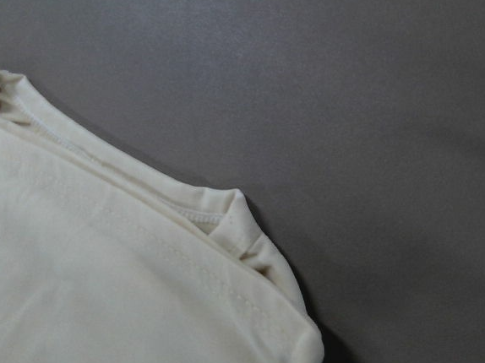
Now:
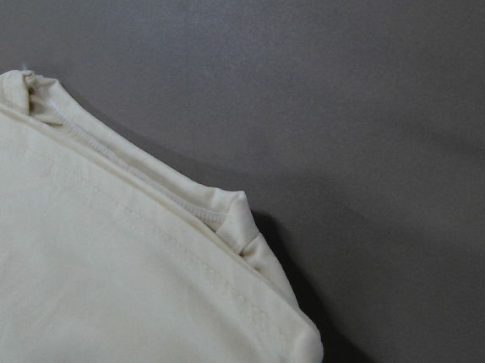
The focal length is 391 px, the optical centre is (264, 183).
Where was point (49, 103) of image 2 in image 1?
[16, 101]
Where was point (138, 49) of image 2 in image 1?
[119, 40]
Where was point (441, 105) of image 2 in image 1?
[469, 96]
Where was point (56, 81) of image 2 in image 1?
[23, 77]
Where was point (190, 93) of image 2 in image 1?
[176, 88]
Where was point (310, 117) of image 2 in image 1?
[314, 113]
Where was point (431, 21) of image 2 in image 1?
[454, 0]
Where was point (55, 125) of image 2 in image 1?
[22, 124]
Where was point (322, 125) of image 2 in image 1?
[328, 122]
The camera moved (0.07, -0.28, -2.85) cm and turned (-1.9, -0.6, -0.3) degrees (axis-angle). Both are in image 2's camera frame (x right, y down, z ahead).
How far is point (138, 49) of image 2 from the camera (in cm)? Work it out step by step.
In image 1: (119, 40)
Lens distortion: small
Without the rotation = (119, 40) rotated by (1.9, 0.6, 0.3) degrees = (123, 25)
Disparity in y = 25 − 49 = -24 px
Pixels from centre = 25 − 183 = -158 px
Depth = (focal length × move down − pixels from centre × move ahead) / disparity = (391 × (-0.28) − (-158) × (-2.85)) / (-24) = (-109.48 − 450.3) / (-24) = -559.78 / (-24) = 23.3 cm
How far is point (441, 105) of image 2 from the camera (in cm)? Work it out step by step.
In image 1: (469, 96)
Lens distortion: small
Without the rotation = (469, 96) rotated by (1.9, 0.6, 0.3) degrees = (476, 83)
Disparity in x = 476 − 441 = 35 px
Pixels from centre = 476 − 264 = 212 px
Depth = (focal length × move right − pixels from centre × move ahead) / disparity = (391 × 0.07 − 212 × (-2.85)) / 35 = (27.37 − (-604.2)) / 35 = 631.57 / 35 = 18.0 cm
